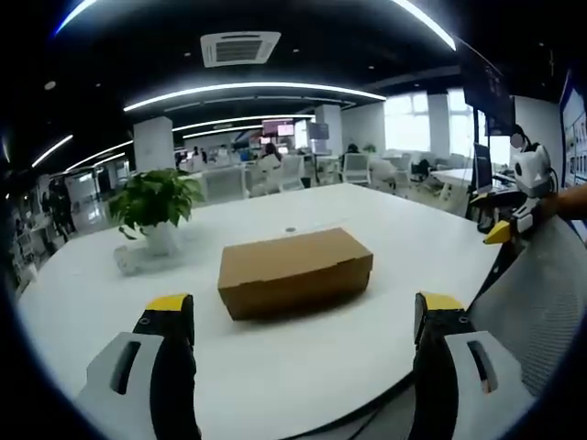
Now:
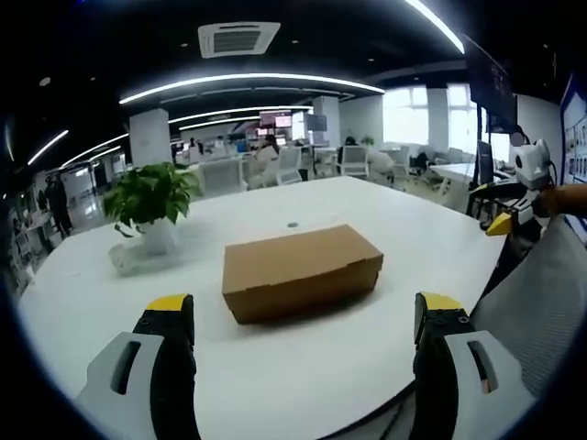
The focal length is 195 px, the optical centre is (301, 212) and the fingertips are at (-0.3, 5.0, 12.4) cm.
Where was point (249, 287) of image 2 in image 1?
[243, 283]
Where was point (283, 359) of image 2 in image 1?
[277, 354]
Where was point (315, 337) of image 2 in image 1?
[309, 333]
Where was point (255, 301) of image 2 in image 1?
[249, 296]
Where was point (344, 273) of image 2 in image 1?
[336, 272]
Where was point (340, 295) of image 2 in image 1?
[334, 294]
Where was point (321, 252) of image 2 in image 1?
[313, 252]
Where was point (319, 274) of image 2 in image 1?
[311, 271]
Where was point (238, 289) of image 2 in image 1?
[232, 284]
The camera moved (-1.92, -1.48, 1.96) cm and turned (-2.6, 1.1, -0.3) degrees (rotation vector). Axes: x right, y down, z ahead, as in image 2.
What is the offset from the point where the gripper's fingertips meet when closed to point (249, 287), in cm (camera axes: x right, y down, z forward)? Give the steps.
In image 1: (243, 283)
Lens distortion: small
Corrected for the turn = (243, 283) rotated by (2.6, -1.1, 0.3) degrees = (239, 273)
Parallax in y = 273 − 287 = -14 px
Pixels from centre = 273 − 212 = 61 px
Depth = (focal length × move down − pixels from centre × move ahead) / parallax = (195 × (-1.48) − 61 × 1.96) / (-14) = (-288.6 − 119.56) / (-14) = -408.16 / (-14) = 29.2 cm
Right of the camera ≈ -8.4 cm
Down from the camera ≈ 12.3 cm
From the fingertips = (right, down, depth) − fingertips = (-8.4, 12.3, 29.2) − (-0.3, 5.0, 12.4) = (-8.1, 7.3, 16.8) cm
Would closing now pinch that exact spot? no
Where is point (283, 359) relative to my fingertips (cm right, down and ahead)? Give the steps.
In image 1: (277, 354)
Lens distortion: too large to triangulate
Depth by eye ≈ 24.4 cm
Right of the camera ≈ -2.9 cm
Down from the camera ≈ 23.5 cm
From the fingertips = (right, down, depth) − fingertips = (-2.9, 23.5, 24.4) − (-0.3, 5.0, 12.4) = (-2.6, 18.5, 12.0) cm
Would closing now pinch that exact spot? no
